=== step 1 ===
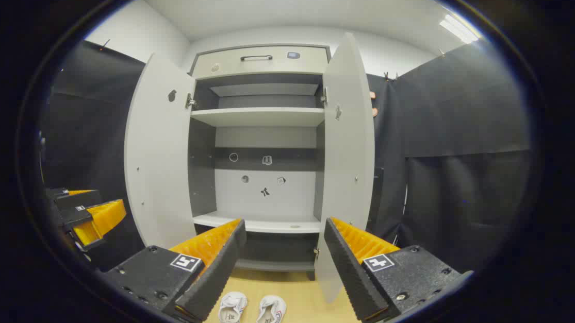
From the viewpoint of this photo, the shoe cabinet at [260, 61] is 0.48 m away.
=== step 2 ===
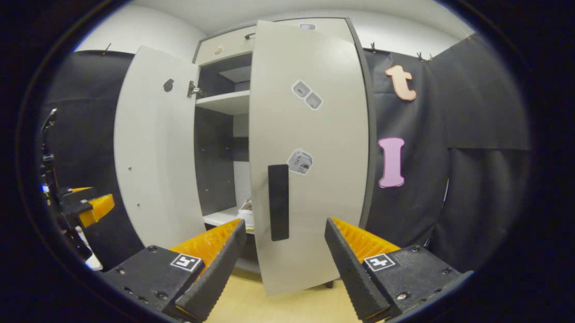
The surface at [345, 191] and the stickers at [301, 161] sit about 0.12 m from each other.
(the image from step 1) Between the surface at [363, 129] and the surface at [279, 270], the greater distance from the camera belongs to the surface at [279, 270].
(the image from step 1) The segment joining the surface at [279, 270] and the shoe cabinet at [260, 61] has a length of 0.89 m.
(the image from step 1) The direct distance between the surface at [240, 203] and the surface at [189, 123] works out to 0.50 m.
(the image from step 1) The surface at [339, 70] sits 0.34 m from the camera.
